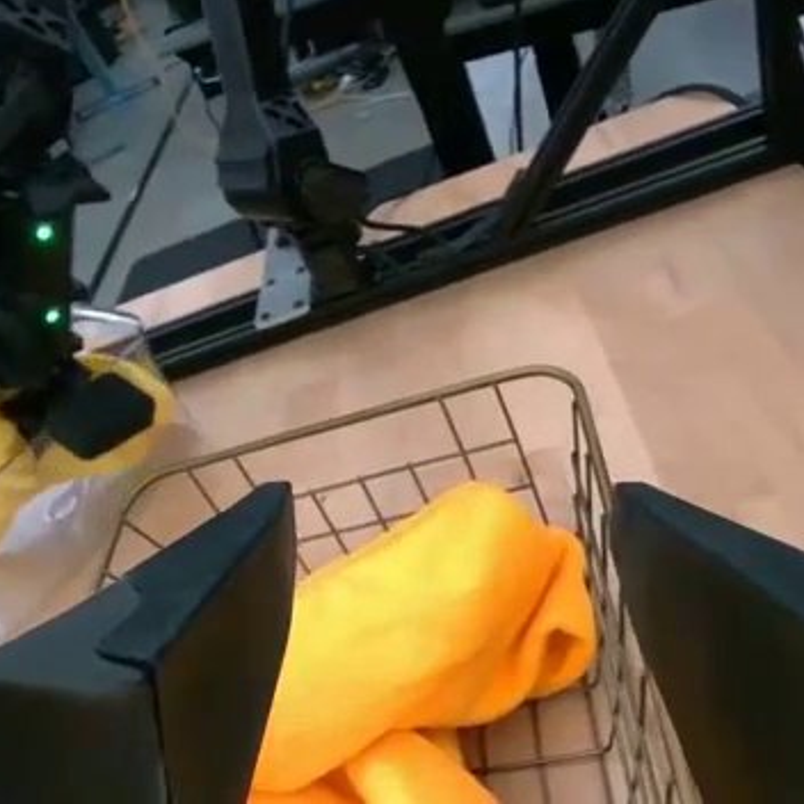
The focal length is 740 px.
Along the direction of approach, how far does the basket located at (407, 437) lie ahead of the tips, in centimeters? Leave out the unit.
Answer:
38.2
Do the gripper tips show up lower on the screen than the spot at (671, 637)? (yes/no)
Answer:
No.
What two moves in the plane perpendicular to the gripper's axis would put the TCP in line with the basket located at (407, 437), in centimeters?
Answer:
0.2 to the right, 14.6 down
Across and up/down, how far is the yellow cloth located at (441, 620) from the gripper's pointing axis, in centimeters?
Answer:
1.1 to the right, 12.9 down
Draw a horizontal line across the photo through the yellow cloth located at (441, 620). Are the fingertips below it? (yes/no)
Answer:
No.
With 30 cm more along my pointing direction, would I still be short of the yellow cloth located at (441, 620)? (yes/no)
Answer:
No.
